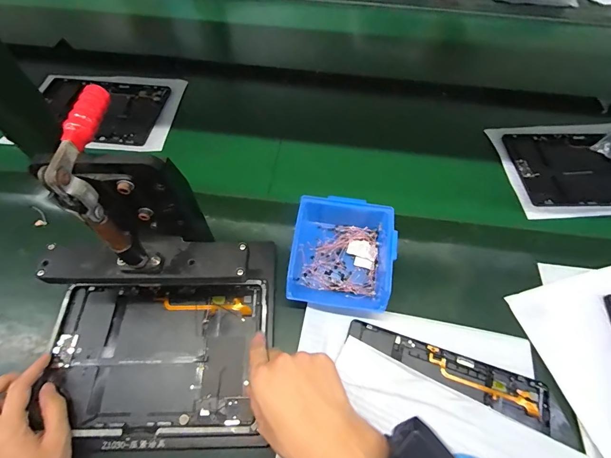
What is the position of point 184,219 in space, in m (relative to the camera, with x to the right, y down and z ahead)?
(-0.125, -0.010, 0.339)

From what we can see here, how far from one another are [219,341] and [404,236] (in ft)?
0.932

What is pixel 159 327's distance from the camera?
0.397m

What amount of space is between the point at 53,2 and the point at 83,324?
3.072 ft

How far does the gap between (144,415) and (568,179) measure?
0.697m

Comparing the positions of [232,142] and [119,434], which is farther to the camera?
[232,142]

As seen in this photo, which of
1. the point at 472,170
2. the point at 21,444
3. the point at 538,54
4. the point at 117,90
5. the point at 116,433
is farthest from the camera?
the point at 538,54

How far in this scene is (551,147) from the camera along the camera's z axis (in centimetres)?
58.5

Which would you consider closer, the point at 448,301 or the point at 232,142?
the point at 448,301

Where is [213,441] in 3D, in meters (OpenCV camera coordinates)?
(-0.096, 0.223, 0.345)

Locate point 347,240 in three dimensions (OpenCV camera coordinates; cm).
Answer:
(5.9, 1.6, 46.3)

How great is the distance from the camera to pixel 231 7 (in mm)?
868

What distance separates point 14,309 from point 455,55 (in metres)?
1.103

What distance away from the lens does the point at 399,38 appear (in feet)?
2.992

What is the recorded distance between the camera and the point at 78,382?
367 mm

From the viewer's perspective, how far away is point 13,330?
42.3cm

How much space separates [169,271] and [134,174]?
0.120 m

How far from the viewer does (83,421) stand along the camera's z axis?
34.8 centimetres

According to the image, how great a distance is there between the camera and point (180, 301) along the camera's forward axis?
16.30 inches

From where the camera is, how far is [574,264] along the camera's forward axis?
0.458 m

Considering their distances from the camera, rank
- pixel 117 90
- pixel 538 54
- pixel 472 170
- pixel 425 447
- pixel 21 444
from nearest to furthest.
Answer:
pixel 425 447 < pixel 21 444 < pixel 472 170 < pixel 117 90 < pixel 538 54

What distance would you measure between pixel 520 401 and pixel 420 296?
0.511 feet

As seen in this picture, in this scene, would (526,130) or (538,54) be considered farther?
(538,54)
